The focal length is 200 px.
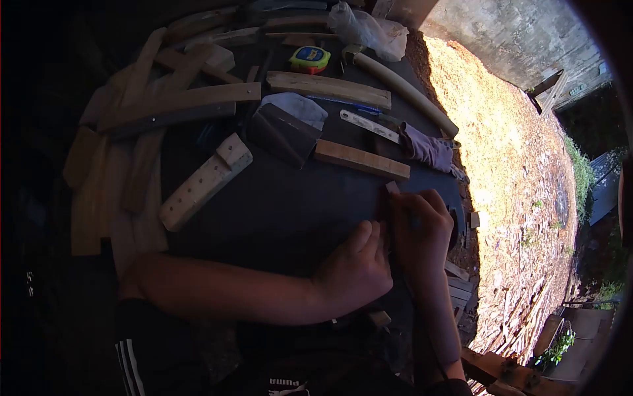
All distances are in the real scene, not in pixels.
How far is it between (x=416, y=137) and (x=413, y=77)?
128.0cm

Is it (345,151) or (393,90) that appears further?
(393,90)

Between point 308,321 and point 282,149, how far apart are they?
0.732 ft

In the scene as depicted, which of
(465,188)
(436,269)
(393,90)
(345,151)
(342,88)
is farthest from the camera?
(465,188)

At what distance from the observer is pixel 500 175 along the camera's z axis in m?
1.268

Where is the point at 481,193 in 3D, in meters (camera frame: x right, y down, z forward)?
(1.184, -0.070, 1.205)

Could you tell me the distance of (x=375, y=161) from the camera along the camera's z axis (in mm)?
286

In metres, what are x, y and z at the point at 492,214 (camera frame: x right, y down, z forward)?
(1.347, 0.101, 1.224)

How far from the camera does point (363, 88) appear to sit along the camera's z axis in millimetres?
316

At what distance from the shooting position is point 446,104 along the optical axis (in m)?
1.213

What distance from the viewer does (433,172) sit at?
0.329m

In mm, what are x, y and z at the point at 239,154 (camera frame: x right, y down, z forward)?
(-108, -60, 233)

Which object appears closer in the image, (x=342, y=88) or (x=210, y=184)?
(x=210, y=184)

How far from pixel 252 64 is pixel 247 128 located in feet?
0.500

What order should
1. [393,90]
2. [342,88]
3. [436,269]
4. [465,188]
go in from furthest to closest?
[465,188] → [393,90] → [342,88] → [436,269]

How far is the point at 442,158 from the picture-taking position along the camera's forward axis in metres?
0.312

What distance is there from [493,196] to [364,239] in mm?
1680

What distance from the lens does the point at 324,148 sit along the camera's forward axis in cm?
27.2

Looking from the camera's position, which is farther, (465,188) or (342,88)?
(465,188)

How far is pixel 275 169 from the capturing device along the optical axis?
277 mm

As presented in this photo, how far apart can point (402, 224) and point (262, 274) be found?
184mm

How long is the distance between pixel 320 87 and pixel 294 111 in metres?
0.065

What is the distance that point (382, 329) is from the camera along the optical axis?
0.375 meters
